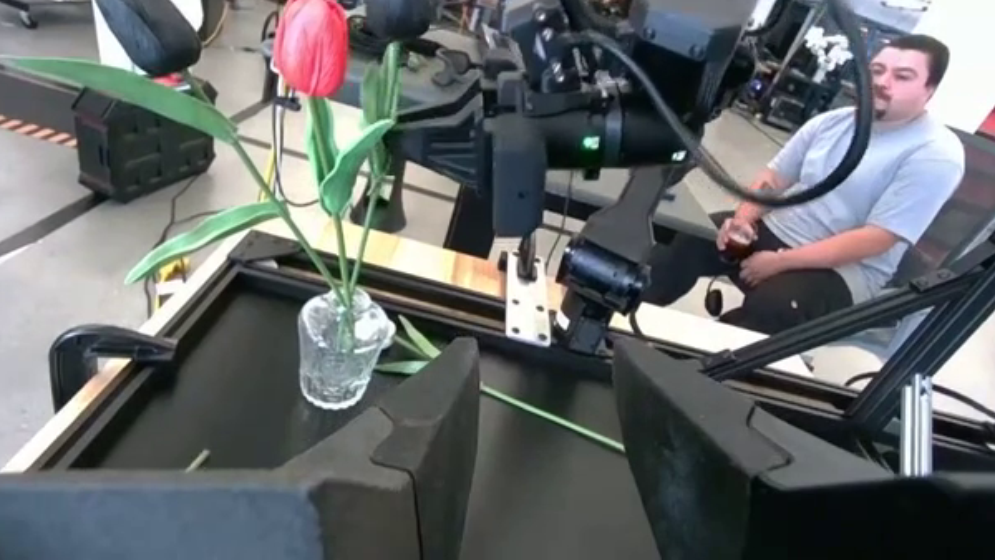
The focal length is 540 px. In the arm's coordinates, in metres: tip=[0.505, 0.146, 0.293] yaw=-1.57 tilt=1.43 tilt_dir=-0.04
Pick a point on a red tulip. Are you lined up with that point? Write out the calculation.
Red tulip: at (314, 27)
Spot straight below the gripper: below the picture
Offset right in the picture ≈ -0.102 m
Offset up in the picture ≈ 0.170 m
Picture right, in the arm's axes = (cos(yaw), sin(yaw)) = (cos(-1.57), sin(-1.57)) = (0.001, -1.000)
Picture up, in the arm's axes = (-sin(yaw), cos(yaw)) = (1.000, 0.001)
Move = offset right · picture right + offset up · picture up = -0.102 · (0.001, -1.000) + 0.170 · (1.000, 0.001) = (0.170, 0.102) m
New position = tip + move = (0.505, 0.146) + (0.170, 0.102) = (0.675, 0.248) m
Length of the move = √(0.170² + 0.102²) = 0.198 m
Lined up (within 0.02 m)? 0.198 ≥ 0.02, so no
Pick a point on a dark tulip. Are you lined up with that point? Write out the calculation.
Dark tulip: at (158, 38)
Spot straight below the gripper: below the picture
Offset right in the picture ≈ -0.176 m
Offset up in the picture ≈ 0.182 m
Picture right, in the arm's axes = (cos(yaw), sin(yaw)) = (cos(-1.57), sin(-1.57)) = (0.001, -1.000)
Picture up, in the arm's axes = (-sin(yaw), cos(yaw)) = (1.000, 0.001)
Move = offset right · picture right + offset up · picture up = -0.176 · (0.001, -1.000) + 0.182 · (1.000, 0.001) = (0.182, 0.176) m
New position = tip + move = (0.505, 0.146) + (0.182, 0.176) = (0.687, 0.322) m
Length of the move = √(0.182² + 0.176²) = 0.253 m
Lined up (within 0.02 m)? 0.253 ≥ 0.02, so no
